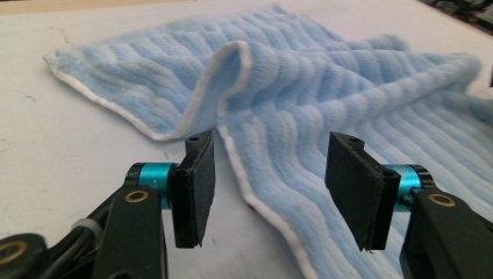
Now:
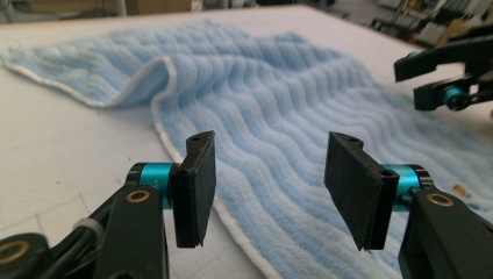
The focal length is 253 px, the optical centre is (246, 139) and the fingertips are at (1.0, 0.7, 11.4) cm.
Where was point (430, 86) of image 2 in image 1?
out of view
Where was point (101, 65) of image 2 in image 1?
[169, 84]
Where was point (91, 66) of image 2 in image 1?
[156, 85]
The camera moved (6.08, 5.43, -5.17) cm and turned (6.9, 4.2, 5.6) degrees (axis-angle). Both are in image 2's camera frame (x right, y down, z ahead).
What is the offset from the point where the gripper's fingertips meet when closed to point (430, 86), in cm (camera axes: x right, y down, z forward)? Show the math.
Same point in image 1: out of view, so can't triangulate
Depth ≈ 21.7 cm
Right of the camera ≈ 16.0 cm
Down from the camera ≈ -4.6 cm
From the fingertips = (right, down, depth) − fingertips = (16.0, -4.6, 21.7) − (1.0, 0.7, 11.4) = (15.0, -5.3, 10.3) cm
Between the fingers? no
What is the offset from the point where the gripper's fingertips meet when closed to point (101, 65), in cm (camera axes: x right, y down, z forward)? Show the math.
Same point in image 1: (169, 84)
Lens distortion: small
Without the rotation = (169, 84) rotated by (-6.9, -4.2, -5.6) degrees = (146, 123)
Disparity in y = 123 − 65 = 58 px
Pixels from centre = 123 − 139 = -16 px
Depth = (focal length × move down − pixels from centre × move ahead) / disparity = (253 × 5.43 − (-16) × (-5.17)) / 58 = (1373.79 − 82.72) / 58 = 1291.07 / 58 = 22.3 cm
Right of the camera = (x − centre x) × depth / focal length = (101 − 246) × 22.3 / 253 = -12.8 cm
Down from the camera = (y − centre y) × depth / focal length = (65 − 139) × 22.3 / 253 = -6.5 cm
From the fingertips = (right, down, depth) − fingertips = (-12.8, -6.5, 22.3) − (1.0, 0.7, 11.4) = (-13.8, -7.2, 10.9) cm
Between the fingers? no
